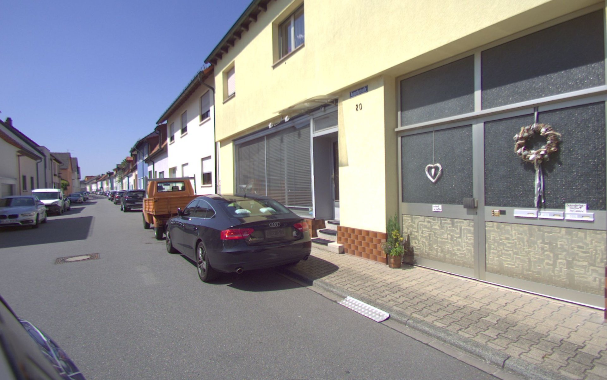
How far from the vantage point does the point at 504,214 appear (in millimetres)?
4207

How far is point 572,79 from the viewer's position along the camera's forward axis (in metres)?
3.66

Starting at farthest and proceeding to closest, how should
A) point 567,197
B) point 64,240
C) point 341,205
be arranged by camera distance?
1. point 64,240
2. point 341,205
3. point 567,197

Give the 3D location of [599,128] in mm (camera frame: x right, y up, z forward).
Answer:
(3290, 643, 3452)

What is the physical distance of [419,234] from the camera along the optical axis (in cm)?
543

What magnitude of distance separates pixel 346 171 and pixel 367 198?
2.49ft

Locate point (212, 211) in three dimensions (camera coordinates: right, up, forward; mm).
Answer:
(-1493, -383, 5491)

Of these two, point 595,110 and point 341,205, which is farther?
point 341,205

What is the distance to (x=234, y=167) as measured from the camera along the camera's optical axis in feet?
39.2

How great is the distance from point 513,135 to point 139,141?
1351 inches

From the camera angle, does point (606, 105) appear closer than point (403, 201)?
Yes

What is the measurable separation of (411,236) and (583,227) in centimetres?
241

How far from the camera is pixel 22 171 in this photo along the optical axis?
83.3 ft

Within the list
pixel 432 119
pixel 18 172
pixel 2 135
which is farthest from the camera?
pixel 2 135

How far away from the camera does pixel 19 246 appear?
911 centimetres

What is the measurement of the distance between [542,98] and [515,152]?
68 centimetres

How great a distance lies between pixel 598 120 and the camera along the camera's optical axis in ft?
11.3

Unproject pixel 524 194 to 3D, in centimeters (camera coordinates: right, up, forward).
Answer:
(288, -7, 403)

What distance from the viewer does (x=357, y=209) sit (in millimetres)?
6204

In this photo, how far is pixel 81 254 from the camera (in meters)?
7.43

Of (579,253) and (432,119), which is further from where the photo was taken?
(432,119)

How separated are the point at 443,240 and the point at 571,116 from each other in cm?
226

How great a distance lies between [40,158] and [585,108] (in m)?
45.1
